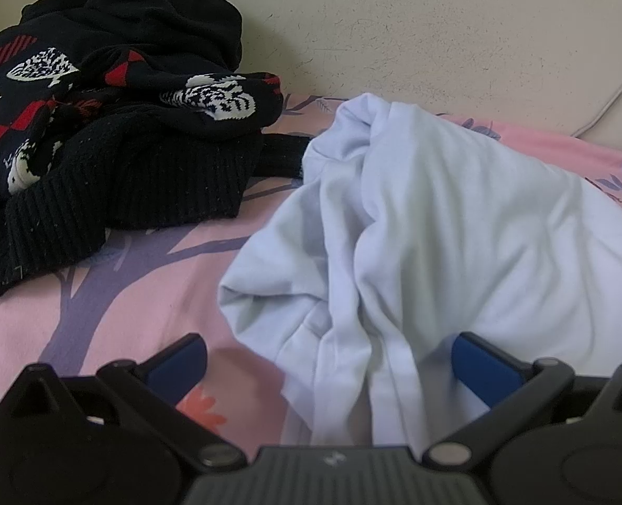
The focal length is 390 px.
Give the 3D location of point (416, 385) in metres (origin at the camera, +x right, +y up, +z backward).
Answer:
(0.033, -0.043, -0.116)

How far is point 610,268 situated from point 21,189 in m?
0.312

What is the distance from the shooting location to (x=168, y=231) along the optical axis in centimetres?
21.1

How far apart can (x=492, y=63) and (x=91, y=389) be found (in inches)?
18.58

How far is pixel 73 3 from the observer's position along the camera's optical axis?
0.872 feet

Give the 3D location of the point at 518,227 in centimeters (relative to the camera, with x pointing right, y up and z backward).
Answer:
(8.6, 1.0, -14.6)

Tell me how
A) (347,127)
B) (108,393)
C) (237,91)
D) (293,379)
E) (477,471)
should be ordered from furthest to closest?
(237,91)
(347,127)
(293,379)
(108,393)
(477,471)

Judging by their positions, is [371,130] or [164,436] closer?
[164,436]

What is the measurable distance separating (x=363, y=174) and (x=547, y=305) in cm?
9.2

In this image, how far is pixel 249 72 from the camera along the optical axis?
0.410 m

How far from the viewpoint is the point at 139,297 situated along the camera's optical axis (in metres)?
0.171

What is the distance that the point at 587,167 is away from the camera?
15.20 inches

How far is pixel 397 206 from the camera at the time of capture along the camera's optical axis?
4.91 inches

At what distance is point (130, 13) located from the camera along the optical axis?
259mm

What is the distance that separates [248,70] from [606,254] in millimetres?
396

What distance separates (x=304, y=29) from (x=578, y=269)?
36.5cm

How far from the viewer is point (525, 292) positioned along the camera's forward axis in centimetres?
13.9

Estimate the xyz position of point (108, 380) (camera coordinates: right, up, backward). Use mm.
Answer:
(-50, -31, -82)

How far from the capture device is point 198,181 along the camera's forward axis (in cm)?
22.3

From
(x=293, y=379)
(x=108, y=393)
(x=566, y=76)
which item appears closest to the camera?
(x=108, y=393)

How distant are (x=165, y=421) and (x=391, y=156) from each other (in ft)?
0.363

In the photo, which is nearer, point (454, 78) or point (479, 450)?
point (479, 450)

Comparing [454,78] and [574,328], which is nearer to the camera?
[574,328]
